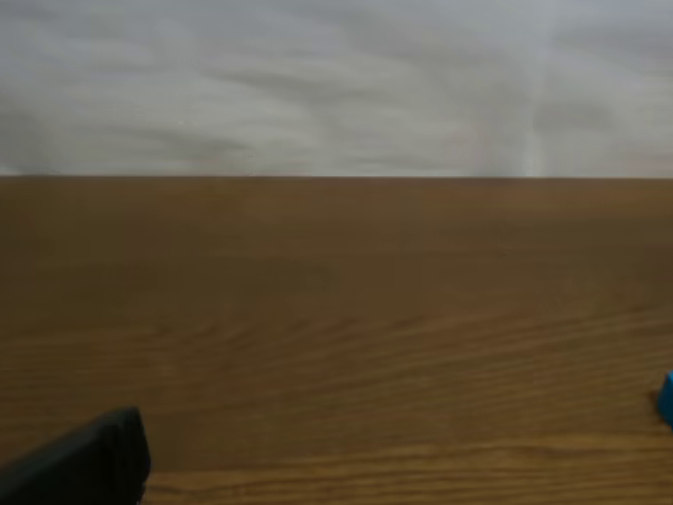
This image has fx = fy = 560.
Tell me which of the spot at (473,220) and the spot at (123,343) is more distant from the lens.
(a) the spot at (473,220) (b) the spot at (123,343)
=> a
what is distance between the spot at (473,220) and the spot at (127,242)
(a) 200 mm (b) 528 mm (c) 325 mm (d) 860 mm
=> c
What's the length of the vector from the spot at (123,343) to the spot at (54,492)?
(a) 155 mm (b) 336 mm
=> b
